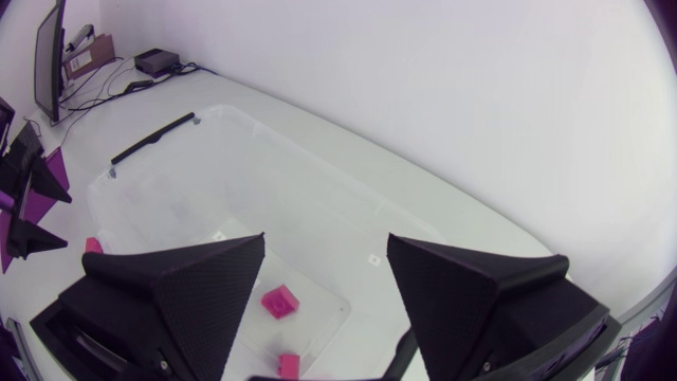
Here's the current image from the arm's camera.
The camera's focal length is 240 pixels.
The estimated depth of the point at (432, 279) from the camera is 6.9 centimetres.
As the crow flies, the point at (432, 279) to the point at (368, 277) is 27.5 centimetres.
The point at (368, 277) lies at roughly 32.0 centimetres from the camera.
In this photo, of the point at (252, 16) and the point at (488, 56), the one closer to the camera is the point at (488, 56).
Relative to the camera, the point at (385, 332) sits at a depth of 26.5 centimetres.
